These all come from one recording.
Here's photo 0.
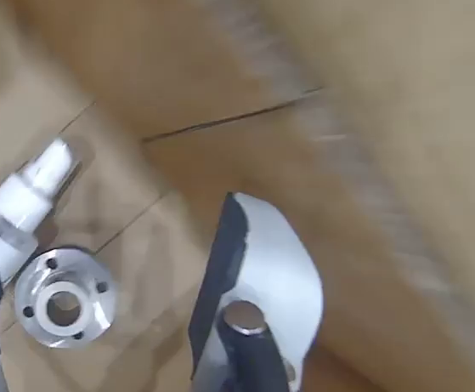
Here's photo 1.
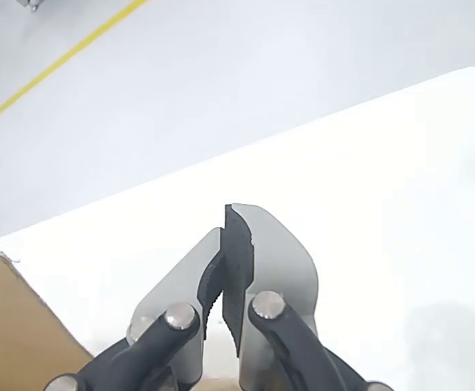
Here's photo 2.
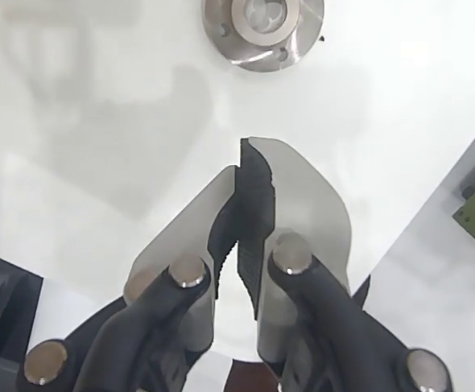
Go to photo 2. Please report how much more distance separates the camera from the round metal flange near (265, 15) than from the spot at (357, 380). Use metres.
It's 0.116m farther away.
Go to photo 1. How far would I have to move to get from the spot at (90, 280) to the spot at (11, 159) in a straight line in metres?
Approximately 2.310m.
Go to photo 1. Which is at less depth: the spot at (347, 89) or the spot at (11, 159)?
Pretty sure it's the spot at (347, 89).
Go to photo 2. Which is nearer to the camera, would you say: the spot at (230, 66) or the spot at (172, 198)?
That's the spot at (230, 66).
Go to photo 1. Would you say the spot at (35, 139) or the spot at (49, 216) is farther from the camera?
The spot at (35, 139) lies farther out.
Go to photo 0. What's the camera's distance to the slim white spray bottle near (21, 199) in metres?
0.169m from the camera.
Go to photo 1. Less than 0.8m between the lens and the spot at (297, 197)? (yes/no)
Yes
